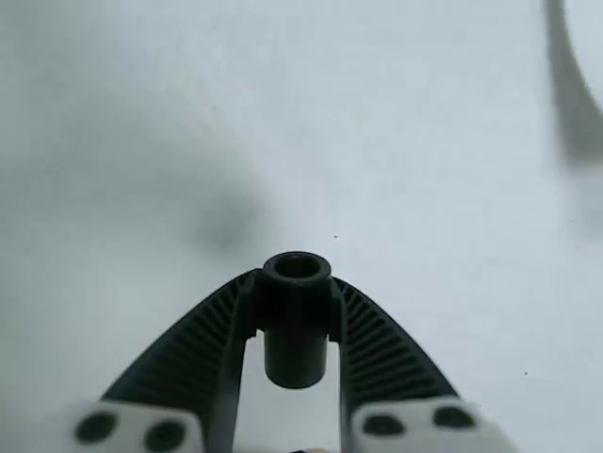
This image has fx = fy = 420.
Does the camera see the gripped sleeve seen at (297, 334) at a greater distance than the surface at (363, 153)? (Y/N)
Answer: N
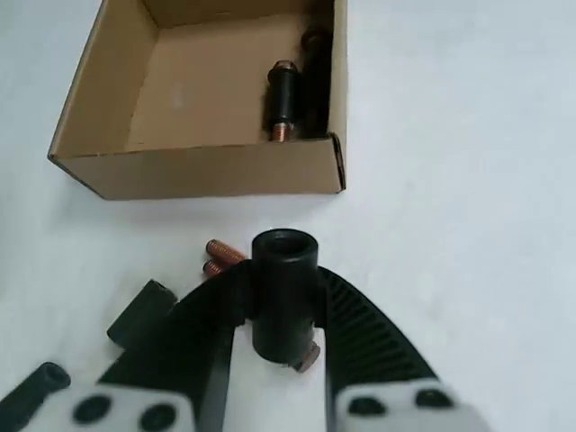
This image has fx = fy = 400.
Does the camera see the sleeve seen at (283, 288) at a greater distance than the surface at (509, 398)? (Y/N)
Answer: N
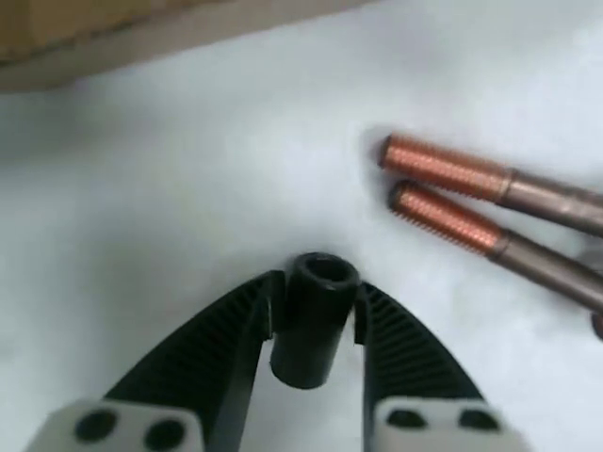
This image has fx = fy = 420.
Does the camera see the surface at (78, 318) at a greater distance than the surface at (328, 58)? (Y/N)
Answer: Y
